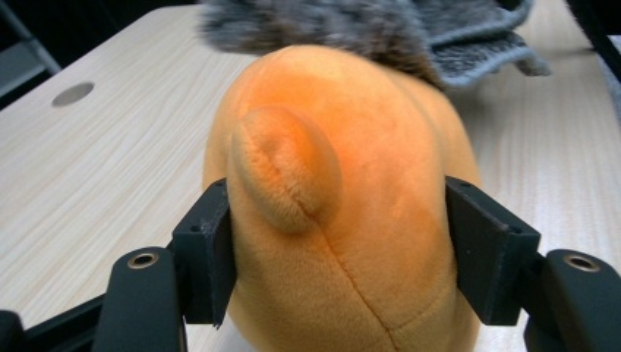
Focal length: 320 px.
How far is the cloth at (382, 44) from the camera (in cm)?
15.3
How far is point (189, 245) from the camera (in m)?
0.070
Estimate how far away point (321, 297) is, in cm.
7.5
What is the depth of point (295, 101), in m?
0.082
